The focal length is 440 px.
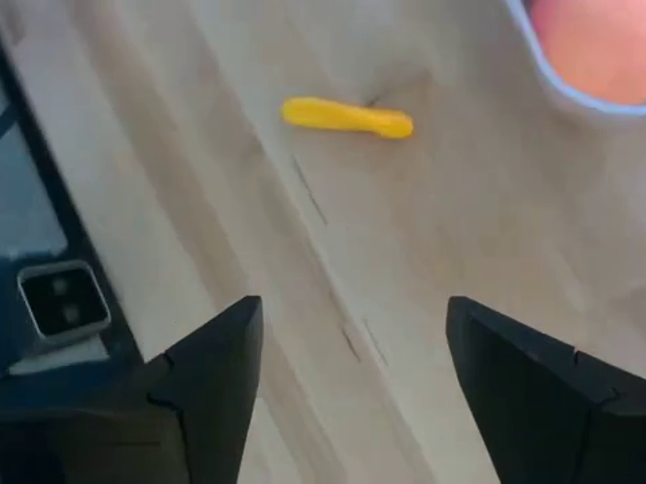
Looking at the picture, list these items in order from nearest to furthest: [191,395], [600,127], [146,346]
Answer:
[191,395]
[600,127]
[146,346]

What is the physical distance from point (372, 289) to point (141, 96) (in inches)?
6.93

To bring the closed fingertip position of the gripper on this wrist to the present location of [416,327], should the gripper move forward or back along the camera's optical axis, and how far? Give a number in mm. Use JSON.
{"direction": "forward", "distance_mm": 91}

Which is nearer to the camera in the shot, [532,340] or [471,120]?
[532,340]

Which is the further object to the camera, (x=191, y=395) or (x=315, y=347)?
(x=315, y=347)

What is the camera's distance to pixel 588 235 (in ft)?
0.56

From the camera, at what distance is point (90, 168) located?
0.918 ft

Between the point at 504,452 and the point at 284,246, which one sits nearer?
the point at 504,452

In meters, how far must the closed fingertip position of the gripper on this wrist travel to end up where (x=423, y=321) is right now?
0.10

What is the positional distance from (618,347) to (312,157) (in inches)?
6.02

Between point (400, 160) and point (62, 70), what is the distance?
23.5cm

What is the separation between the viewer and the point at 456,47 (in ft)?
0.60

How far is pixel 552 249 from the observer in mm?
175

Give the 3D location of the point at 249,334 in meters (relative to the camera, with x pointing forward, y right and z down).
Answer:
(0.087, -0.015, 0.018)

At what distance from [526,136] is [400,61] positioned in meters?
0.06

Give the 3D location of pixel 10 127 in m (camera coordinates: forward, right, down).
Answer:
(0.310, -0.223, -0.082)

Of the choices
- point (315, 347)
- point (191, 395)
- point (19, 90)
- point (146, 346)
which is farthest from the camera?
point (19, 90)

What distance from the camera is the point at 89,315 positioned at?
268 millimetres

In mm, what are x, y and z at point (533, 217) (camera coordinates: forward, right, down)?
(177, 86, -10)

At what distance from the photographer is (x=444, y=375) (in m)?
0.20

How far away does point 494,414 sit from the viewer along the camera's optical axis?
0.278ft

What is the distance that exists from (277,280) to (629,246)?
6.11 inches

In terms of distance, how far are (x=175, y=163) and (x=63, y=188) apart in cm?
9.9

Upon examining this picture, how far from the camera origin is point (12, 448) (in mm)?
34

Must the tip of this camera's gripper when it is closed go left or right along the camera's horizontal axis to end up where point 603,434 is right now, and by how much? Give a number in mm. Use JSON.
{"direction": "right", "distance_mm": 26}

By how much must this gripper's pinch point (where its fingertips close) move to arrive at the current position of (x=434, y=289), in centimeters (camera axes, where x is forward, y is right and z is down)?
(8.7, 3.8, 0.3)

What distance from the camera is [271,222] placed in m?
0.23
